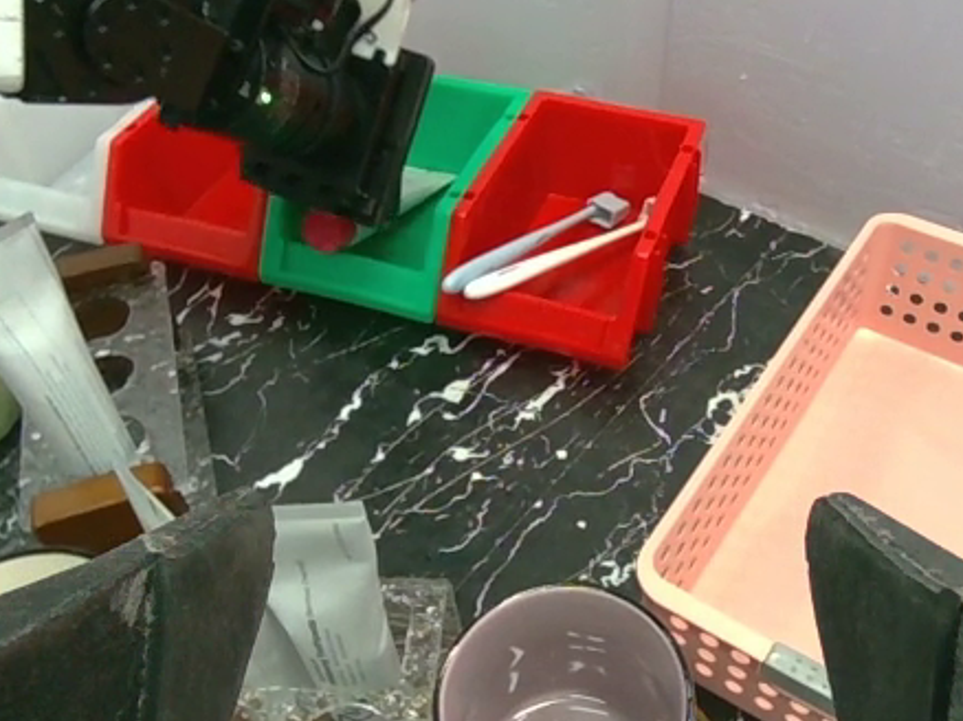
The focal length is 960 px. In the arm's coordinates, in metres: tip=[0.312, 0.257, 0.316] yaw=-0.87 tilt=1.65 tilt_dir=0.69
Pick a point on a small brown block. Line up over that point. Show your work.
Small brown block: at (80, 513)
Going straight down, the gripper lands: below the picture
Offset right in the picture ~ -0.218 m
Offset up in the picture ~ 0.171 m
Picture right, in the arm's axes = (cos(yaw), sin(yaw)) = (cos(-0.87), sin(-0.87)) = (0.645, -0.764)
Picture up, in the arm's axes = (-sin(yaw), cos(yaw)) = (0.764, 0.645)
Move = offset right * picture right + offset up * picture up = -0.218 * (0.645, -0.764) + 0.171 * (0.764, 0.645) = (-0.010, 0.277) m
Target = tip + move = (0.312, 0.257) + (-0.010, 0.277) = (0.302, 0.534) m
Length of the move = sqrt((-0.010)**2 + 0.277**2) = 0.277 m
Lined up before moving (within 0.02 m)? 0.277 >= 0.02, so no
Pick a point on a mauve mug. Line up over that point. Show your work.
Mauve mug: at (566, 686)
Going straight down, the gripper lands: below the picture
Offset right in the picture ~ -0.003 m
Offset up in the picture ~ 0.097 m
Picture right, in the arm's axes = (cos(yaw), sin(yaw)) = (cos(-0.87), sin(-0.87)) = (0.645, -0.764)
Picture up, in the arm's axes = (-sin(yaw), cos(yaw)) = (0.764, 0.645)
Move = offset right * picture right + offset up * picture up = -0.003 * (0.645, -0.764) + 0.097 * (0.764, 0.645) = (0.072, 0.065) m
Target = tip + move = (0.312, 0.257) + (0.072, 0.065) = (0.384, 0.322) m
Length of the move = sqrt(0.072**2 + 0.065**2) = 0.097 m
Lined up before moving (within 0.02 m)? 0.097 >= 0.02, so no
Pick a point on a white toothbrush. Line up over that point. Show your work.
White toothbrush: at (539, 264)
Going straight down, the gripper lands: below the picture
Offset right in the picture ~ -0.019 m
Offset up in the picture ~ 0.372 m
Picture right, in the arm's axes = (cos(yaw), sin(yaw)) = (cos(-0.87), sin(-0.87)) = (0.645, -0.764)
Picture up, in the arm's axes = (-sin(yaw), cos(yaw)) = (0.764, 0.645)
Move = offset right * picture right + offset up * picture up = -0.019 * (0.645, -0.764) + 0.372 * (0.764, 0.645) = (0.272, 0.254) m
Target = tip + move = (0.312, 0.257) + (0.272, 0.254) = (0.584, 0.511) m
Length of the move = sqrt(0.272**2 + 0.254**2) = 0.372 m
Lined up before moving (within 0.02 m)? 0.372 >= 0.02, so no
